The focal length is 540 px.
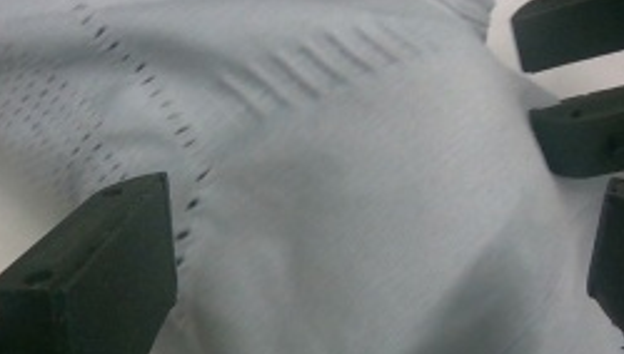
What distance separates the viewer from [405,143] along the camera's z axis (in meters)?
0.101

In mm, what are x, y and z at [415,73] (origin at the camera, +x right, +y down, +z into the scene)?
(20, -20, 104)

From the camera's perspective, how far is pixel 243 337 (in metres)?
0.099

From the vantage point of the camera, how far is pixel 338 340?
0.094m

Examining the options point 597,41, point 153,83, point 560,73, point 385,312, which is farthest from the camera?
point 560,73

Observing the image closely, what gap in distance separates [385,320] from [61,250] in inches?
2.05

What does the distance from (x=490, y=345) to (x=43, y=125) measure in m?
0.107

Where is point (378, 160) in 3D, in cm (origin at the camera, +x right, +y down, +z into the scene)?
(1.2, -0.3, 10.1)

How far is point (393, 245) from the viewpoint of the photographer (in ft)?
0.316

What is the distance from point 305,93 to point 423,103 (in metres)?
0.023

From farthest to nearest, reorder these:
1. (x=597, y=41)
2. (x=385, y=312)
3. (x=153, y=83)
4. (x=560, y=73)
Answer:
1. (x=560, y=73)
2. (x=597, y=41)
3. (x=153, y=83)
4. (x=385, y=312)

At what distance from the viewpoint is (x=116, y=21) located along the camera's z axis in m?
0.125

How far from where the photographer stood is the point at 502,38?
0.917 ft

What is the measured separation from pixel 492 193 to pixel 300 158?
37 millimetres

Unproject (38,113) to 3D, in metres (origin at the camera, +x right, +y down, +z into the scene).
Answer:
(-0.063, -0.015, 0.128)

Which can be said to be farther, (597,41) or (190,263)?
(597,41)

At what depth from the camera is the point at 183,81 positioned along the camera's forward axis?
0.116 metres

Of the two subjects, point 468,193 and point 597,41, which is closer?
point 468,193

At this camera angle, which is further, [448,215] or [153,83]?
[153,83]

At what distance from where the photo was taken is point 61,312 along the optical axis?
0.064 m

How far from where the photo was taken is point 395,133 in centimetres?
10.2

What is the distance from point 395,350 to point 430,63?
0.054m
